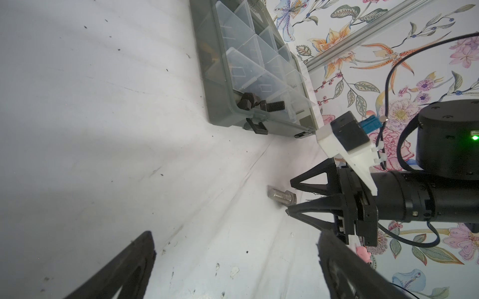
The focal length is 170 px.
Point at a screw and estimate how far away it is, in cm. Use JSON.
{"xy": [281, 197], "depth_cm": 26.0}
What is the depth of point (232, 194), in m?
0.20
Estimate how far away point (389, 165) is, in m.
0.59
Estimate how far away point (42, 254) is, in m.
0.09
